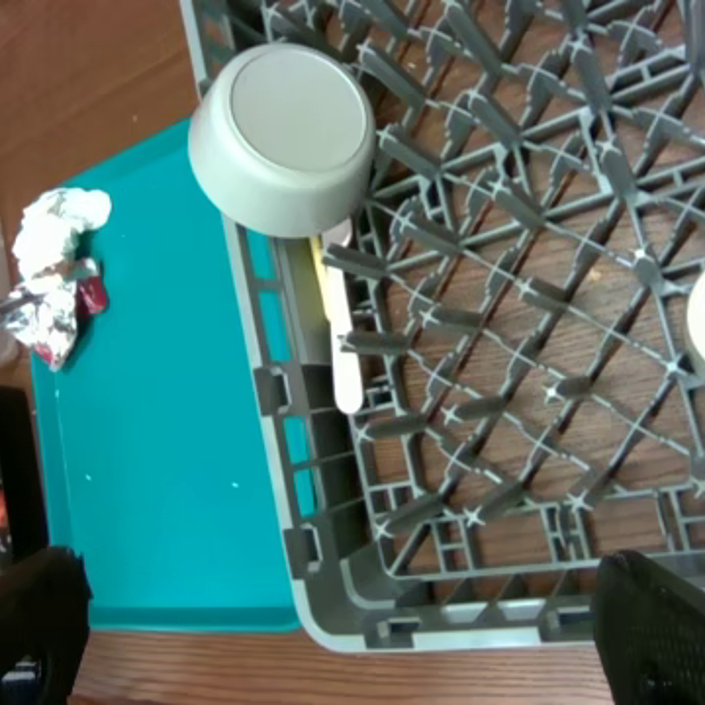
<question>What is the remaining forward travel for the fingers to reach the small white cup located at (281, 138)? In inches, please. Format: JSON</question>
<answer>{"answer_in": 12.0}</answer>
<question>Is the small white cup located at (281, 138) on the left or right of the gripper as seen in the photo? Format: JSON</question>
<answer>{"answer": "left"}</answer>
